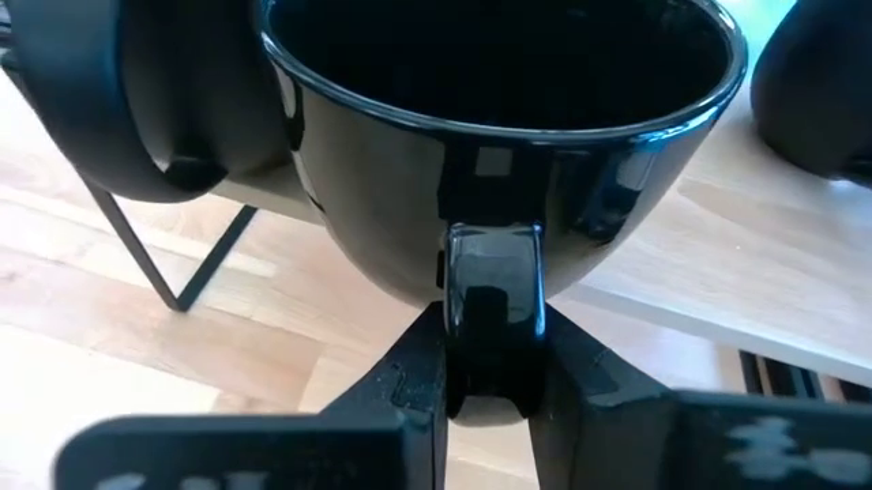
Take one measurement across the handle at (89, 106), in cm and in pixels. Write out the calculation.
True size: about 3.0 cm
Endpoints: (46, 128), (161, 72)
Size in pixels = sqrt((161 - 46)^2 + (128 - 72)^2) = 128 px
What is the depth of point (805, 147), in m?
0.226
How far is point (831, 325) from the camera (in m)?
0.174
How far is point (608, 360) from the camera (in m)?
0.074
